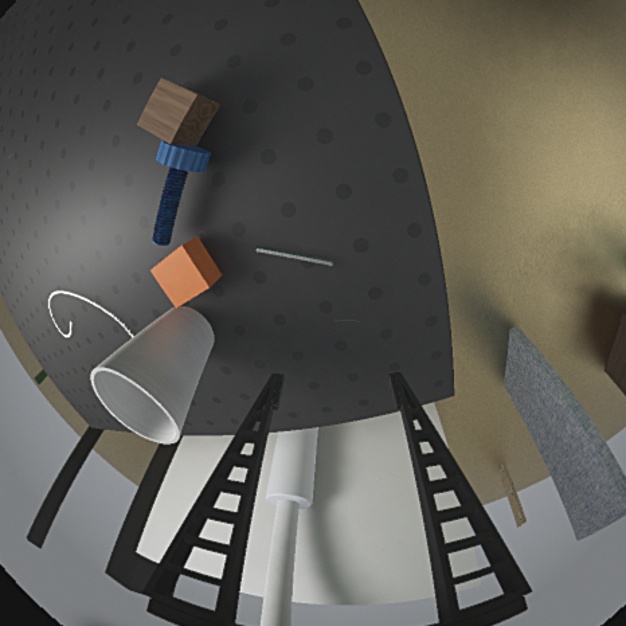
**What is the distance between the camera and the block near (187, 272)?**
Looks like 18.8cm.

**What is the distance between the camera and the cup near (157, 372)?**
Looks like 15.9cm.

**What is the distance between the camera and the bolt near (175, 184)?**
Looks like 15.4cm.

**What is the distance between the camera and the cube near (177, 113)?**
Looks like 11.9cm.

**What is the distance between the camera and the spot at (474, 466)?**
Looks like 192.4cm.

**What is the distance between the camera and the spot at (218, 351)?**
Looks like 25.9cm.

